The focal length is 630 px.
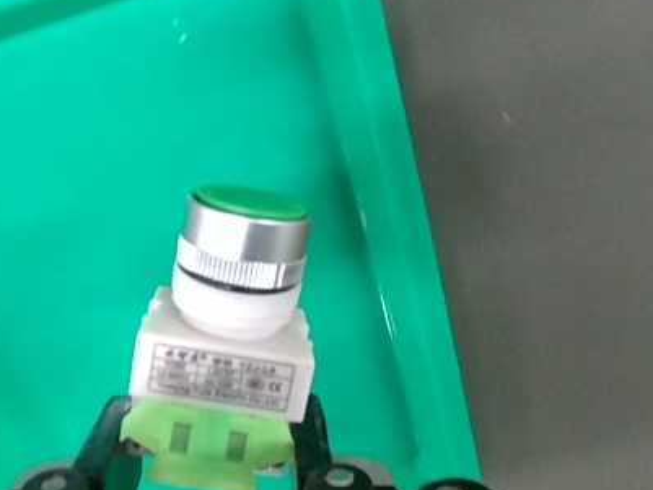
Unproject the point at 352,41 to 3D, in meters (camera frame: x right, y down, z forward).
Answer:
(0.009, -0.076, 0.235)

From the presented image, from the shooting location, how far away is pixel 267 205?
142 millimetres

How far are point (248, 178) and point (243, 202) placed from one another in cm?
14.3

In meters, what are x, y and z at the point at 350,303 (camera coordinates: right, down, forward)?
(0.011, 0.029, 0.317)

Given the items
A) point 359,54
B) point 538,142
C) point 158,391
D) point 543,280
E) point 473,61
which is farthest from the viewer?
point 543,280

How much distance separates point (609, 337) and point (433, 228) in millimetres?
120

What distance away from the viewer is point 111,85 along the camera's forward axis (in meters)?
0.255

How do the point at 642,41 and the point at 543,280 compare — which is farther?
the point at 543,280

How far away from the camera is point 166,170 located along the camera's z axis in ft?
0.900

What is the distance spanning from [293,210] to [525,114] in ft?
0.595

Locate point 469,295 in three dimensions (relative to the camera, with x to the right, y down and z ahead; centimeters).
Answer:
(7.0, 2.5, 32.5)

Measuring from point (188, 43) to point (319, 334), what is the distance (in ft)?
0.509

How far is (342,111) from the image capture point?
0.874 feet

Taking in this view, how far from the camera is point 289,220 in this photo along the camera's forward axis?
137 mm

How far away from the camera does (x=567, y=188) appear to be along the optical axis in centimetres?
30.8

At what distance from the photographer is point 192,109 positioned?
265mm

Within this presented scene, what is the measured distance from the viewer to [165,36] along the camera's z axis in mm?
250

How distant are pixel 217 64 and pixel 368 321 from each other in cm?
14.6

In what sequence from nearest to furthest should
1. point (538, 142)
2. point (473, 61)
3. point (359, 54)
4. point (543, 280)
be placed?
1. point (359, 54)
2. point (473, 61)
3. point (538, 142)
4. point (543, 280)

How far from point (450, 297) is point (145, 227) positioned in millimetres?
153

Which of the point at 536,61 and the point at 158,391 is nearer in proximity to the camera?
the point at 158,391

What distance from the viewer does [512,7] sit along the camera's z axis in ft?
0.879

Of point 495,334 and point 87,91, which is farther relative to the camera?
point 495,334
